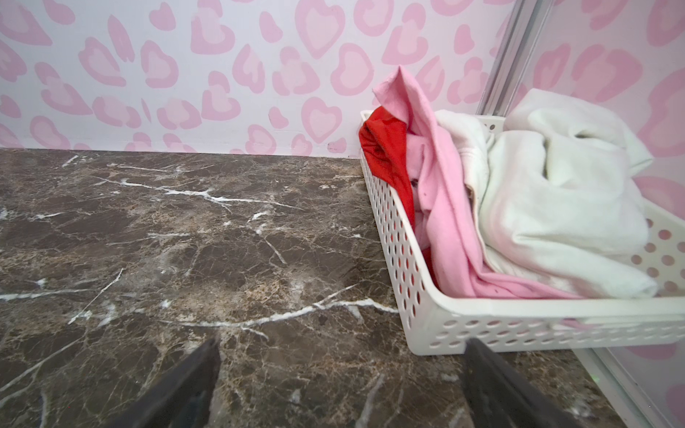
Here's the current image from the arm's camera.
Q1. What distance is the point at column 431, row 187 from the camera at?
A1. around 202 millimetres

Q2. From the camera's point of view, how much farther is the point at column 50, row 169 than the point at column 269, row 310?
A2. around 151 millimetres

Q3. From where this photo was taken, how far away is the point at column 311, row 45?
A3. around 384 millimetres

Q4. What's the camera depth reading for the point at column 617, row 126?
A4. around 214 millimetres

